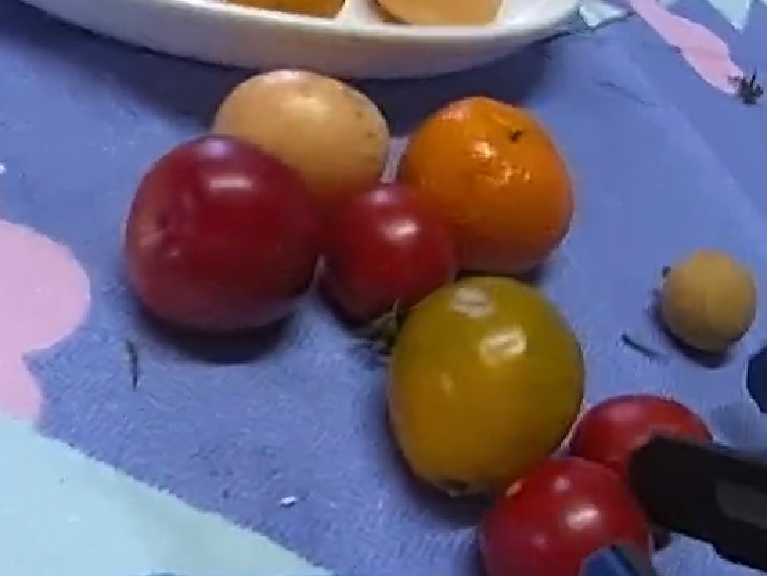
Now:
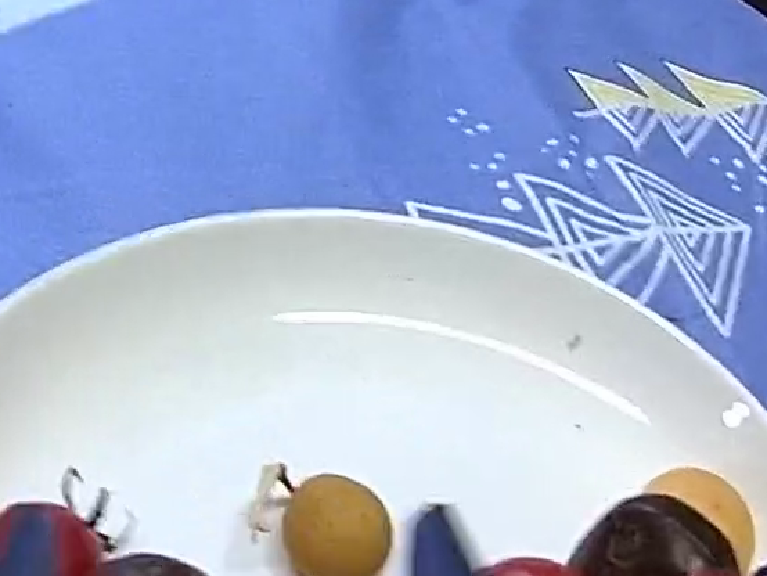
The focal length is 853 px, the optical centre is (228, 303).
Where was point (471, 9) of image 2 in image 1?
out of view
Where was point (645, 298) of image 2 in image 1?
out of view
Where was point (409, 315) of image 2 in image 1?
out of view
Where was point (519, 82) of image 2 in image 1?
out of view
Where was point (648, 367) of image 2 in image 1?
out of view
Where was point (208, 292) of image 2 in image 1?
out of view
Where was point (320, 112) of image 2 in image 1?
out of view
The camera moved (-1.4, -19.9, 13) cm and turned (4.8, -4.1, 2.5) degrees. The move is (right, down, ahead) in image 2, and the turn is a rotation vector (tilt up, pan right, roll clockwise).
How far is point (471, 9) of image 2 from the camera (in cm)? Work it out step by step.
Match in image 1: out of view, so can't triangulate
Depth by eye: about 44.8 cm
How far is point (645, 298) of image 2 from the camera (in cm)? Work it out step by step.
Match in image 1: out of view, so can't triangulate
Depth by eye: about 29.5 cm
